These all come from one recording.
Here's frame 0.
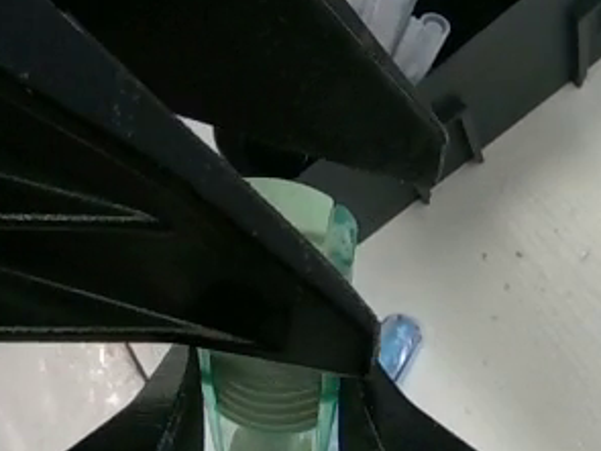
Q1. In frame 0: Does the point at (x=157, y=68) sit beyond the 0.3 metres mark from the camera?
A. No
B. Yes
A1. A.

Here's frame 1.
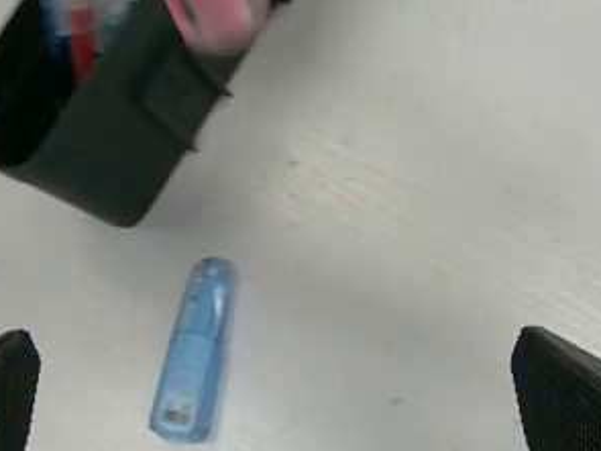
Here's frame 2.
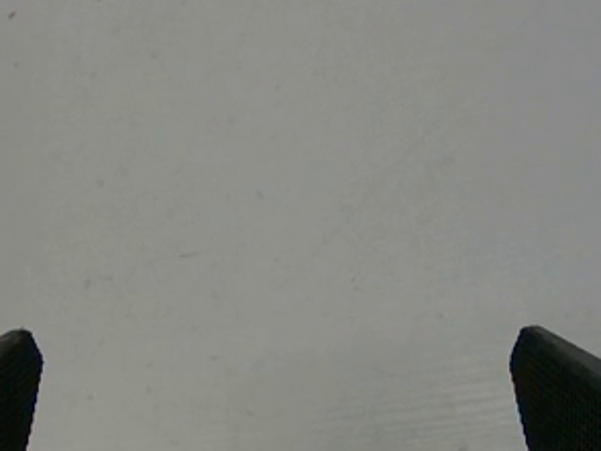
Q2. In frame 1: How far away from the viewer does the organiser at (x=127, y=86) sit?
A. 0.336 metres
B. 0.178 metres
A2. A.

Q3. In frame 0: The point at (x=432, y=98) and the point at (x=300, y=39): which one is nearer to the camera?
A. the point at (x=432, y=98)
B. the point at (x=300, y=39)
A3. B.

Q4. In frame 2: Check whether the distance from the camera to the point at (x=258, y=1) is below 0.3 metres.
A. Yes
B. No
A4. B.

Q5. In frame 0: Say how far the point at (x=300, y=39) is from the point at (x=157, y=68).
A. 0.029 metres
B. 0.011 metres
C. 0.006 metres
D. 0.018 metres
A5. A.

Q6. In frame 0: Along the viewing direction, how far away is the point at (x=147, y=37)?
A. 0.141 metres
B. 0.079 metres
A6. A.

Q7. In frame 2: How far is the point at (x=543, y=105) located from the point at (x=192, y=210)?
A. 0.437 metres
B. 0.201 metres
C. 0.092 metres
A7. B.

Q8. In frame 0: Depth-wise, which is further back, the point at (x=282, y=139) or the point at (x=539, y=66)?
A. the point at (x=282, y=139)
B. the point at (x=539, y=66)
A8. B.

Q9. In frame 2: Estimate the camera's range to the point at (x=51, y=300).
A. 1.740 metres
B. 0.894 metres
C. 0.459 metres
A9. C.

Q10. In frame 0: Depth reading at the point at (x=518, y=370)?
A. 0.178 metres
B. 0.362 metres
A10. B.

